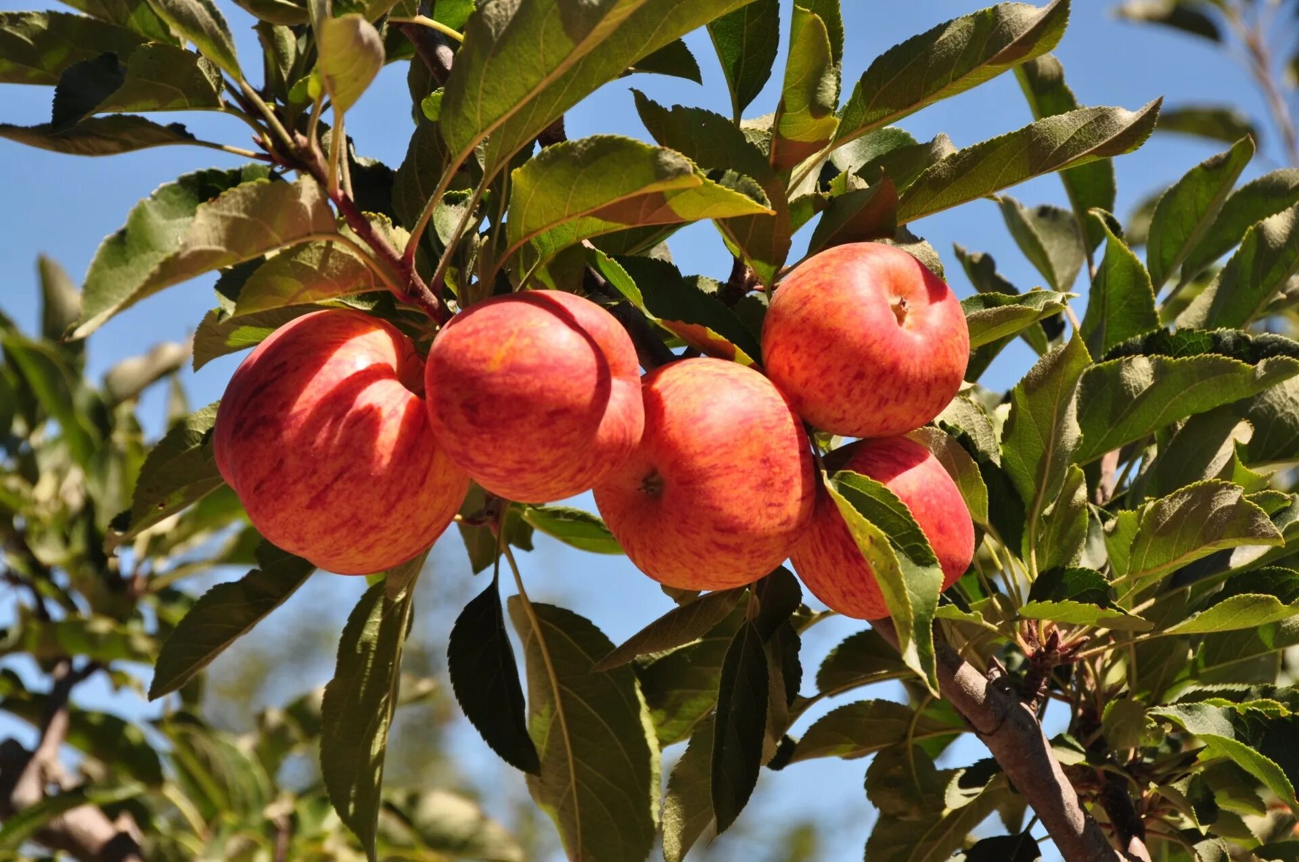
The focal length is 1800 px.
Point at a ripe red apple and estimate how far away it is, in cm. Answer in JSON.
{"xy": [338, 444], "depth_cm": 48.3}
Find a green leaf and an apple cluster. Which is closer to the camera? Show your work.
Green leaf: pixel (1028, 156), depth ~ 55.3 cm
Apple cluster: pixel (613, 430), depth ~ 48.3 cm
Depths: 48.3 < 55.3
Closer: apple cluster
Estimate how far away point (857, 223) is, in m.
0.561
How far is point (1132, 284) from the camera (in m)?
0.677
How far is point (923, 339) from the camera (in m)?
0.520
